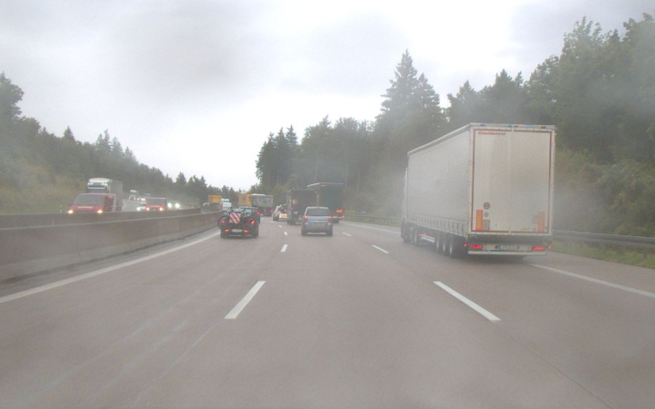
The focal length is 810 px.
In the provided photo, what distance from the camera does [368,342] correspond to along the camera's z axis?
9.41 m

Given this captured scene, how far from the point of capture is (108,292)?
49.3ft

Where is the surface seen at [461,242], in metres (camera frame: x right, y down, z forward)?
(3.83, 1.03, 22.89)

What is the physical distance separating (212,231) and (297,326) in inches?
1120

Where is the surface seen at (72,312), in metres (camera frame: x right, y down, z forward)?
(-3.84, 1.55, 12.39)

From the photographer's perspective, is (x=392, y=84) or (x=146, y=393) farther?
(x=392, y=84)

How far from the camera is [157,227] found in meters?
38.4

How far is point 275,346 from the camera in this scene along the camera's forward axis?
9.18m

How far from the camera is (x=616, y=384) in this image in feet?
23.4

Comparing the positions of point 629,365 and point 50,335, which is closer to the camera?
point 629,365

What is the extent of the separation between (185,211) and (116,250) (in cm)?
1301

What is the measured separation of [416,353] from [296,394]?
2303 millimetres

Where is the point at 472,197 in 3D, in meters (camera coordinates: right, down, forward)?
(4.13, -0.20, 22.75)

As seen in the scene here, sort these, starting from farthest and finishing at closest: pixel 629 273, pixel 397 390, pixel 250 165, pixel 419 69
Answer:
1. pixel 250 165
2. pixel 419 69
3. pixel 629 273
4. pixel 397 390

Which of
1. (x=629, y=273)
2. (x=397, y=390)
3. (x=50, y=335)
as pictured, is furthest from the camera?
(x=629, y=273)

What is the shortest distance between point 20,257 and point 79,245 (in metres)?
4.31

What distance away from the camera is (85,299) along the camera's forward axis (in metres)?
14.2

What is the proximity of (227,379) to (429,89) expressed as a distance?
1649cm

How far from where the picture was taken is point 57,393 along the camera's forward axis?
22.8 feet

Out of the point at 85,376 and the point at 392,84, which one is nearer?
the point at 85,376

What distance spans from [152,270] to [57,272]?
2.22 m

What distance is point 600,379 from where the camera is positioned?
7341 millimetres

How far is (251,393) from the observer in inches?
271
